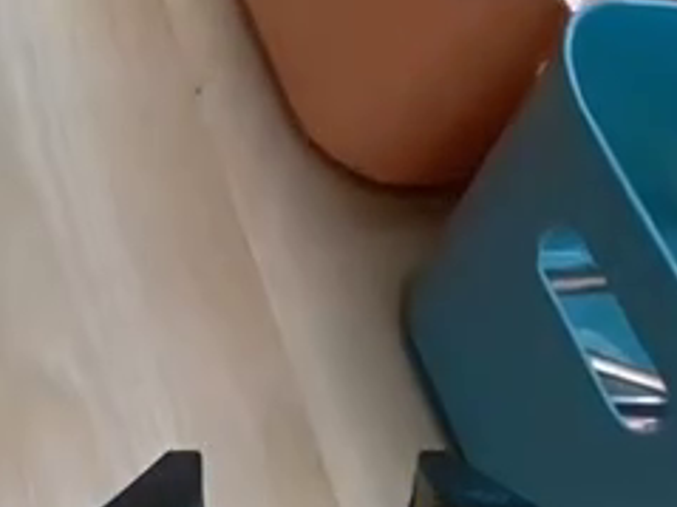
Relative to the camera, the spot at (x=86, y=1) is deeper than the spot at (x=505, y=304) by 79 millimeters.
From the viewpoint of this photo, the spot at (x=247, y=1) is 397 millimeters away.
The photo places the spot at (x=349, y=174) at a depth of 376 millimeters.
In the real scene, the spot at (x=24, y=202) and the spot at (x=247, y=1) are separated by 150 millimeters, point to point.
From where the picture was taken, the spot at (x=250, y=12) is about 405 millimeters away.
Comparing the spot at (x=349, y=160) with the spot at (x=24, y=202), the object at greater depth is the spot at (x=349, y=160).
Taking depth into account, the spot at (x=505, y=304) and the spot at (x=349, y=160) are 108 millimeters apart.
The direct distance between the spot at (x=86, y=1) and the spot at (x=349, y=174) works out to 125 millimeters.
